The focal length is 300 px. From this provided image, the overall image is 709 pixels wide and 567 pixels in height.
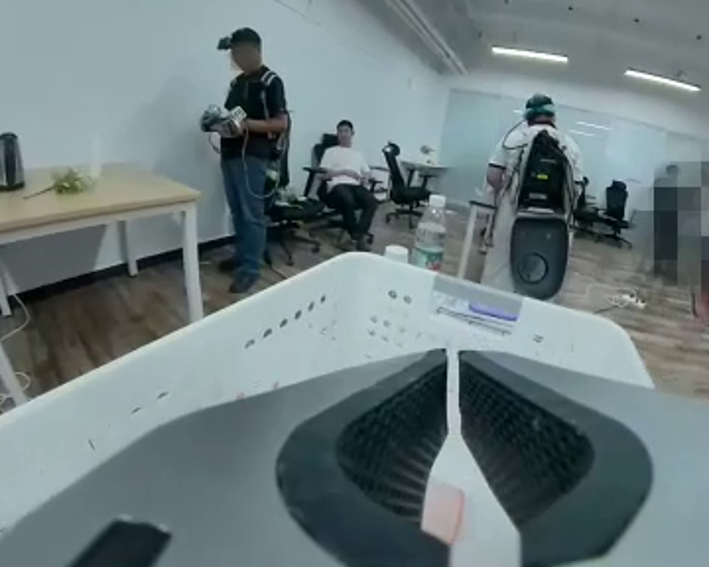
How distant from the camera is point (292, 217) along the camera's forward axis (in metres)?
2.534

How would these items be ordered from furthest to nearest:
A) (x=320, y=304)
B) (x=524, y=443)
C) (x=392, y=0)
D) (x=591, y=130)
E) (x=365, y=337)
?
(x=591, y=130) → (x=392, y=0) → (x=365, y=337) → (x=320, y=304) → (x=524, y=443)

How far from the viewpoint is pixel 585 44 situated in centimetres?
292.8

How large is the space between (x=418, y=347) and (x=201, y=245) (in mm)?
2657

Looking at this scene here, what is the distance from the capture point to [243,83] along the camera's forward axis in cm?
166.9

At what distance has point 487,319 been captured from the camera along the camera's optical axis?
9.69 inches

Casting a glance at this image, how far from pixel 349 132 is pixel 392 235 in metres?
1.268

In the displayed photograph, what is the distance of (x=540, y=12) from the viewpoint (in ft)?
8.938

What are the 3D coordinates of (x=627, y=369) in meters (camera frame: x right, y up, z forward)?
(0.179, -0.073, 0.154)

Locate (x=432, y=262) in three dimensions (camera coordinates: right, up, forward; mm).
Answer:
(158, 40, 606)

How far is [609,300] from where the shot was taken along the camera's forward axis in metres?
2.131

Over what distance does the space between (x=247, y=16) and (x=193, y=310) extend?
2221 millimetres

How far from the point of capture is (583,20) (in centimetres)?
239.7

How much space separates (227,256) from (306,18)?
91.61 inches

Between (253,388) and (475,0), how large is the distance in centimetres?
572.7

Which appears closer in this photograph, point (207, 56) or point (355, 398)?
point (355, 398)

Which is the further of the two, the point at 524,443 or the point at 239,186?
the point at 239,186

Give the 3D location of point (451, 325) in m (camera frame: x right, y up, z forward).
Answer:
(0.086, -0.041, 0.265)

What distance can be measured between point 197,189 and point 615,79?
6252 mm

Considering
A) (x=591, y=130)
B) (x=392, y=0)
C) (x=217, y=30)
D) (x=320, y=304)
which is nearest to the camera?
(x=320, y=304)

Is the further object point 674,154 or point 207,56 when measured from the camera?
point 674,154

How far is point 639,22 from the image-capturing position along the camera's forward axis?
186.8 centimetres

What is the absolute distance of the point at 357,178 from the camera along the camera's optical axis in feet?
10.165
